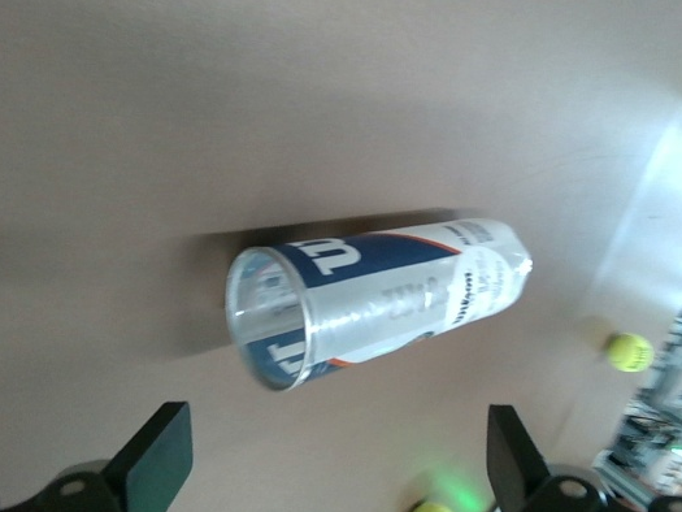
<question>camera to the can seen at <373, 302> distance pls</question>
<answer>26.8 centimeters.</answer>
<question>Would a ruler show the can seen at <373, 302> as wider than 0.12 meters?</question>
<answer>No.</answer>
